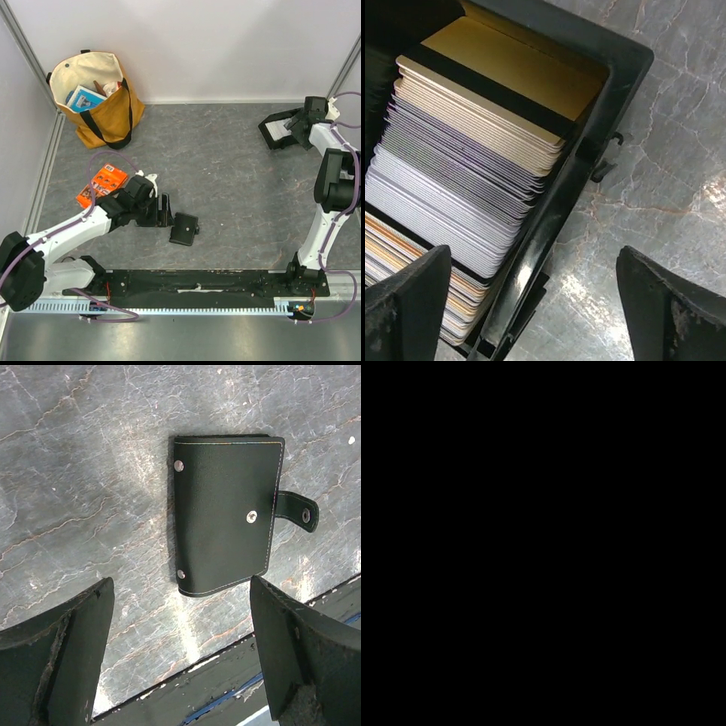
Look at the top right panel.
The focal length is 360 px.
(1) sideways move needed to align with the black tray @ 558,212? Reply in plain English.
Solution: Probably 1.0 centimetres to the right.
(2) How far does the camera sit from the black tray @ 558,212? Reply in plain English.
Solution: Looks like 13.4 centimetres.
